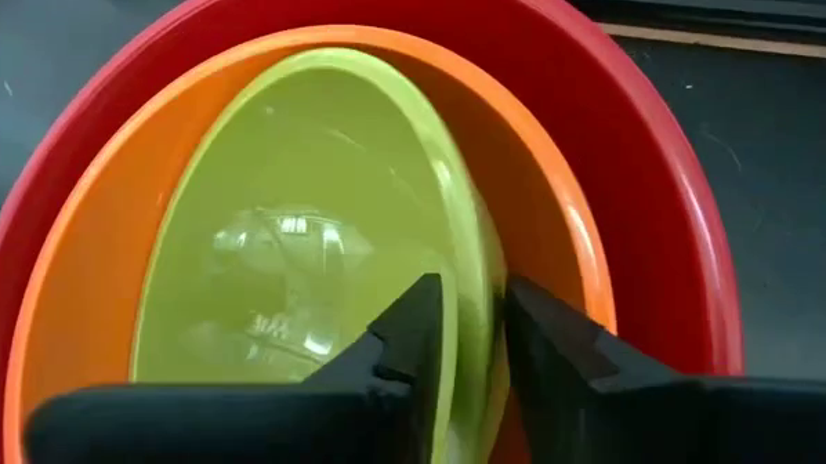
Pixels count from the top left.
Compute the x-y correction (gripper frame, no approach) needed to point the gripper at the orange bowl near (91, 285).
left by 14.5 centimetres and down by 3.4 centimetres
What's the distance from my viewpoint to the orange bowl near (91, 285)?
around 18.1 centimetres
